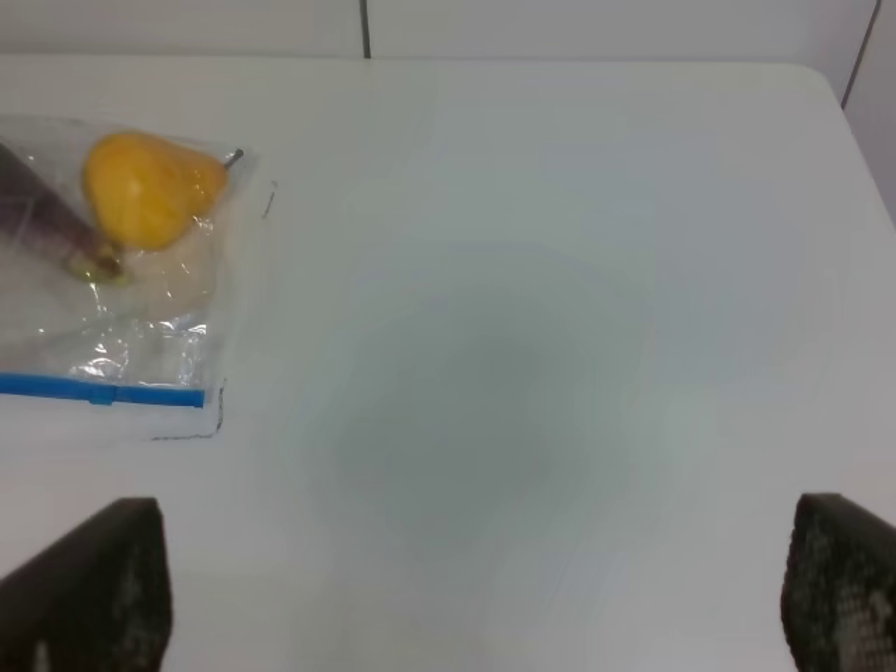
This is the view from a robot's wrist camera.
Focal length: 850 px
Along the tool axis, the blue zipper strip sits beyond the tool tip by 0.32 metres.
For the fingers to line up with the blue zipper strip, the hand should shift 0.22 metres left.
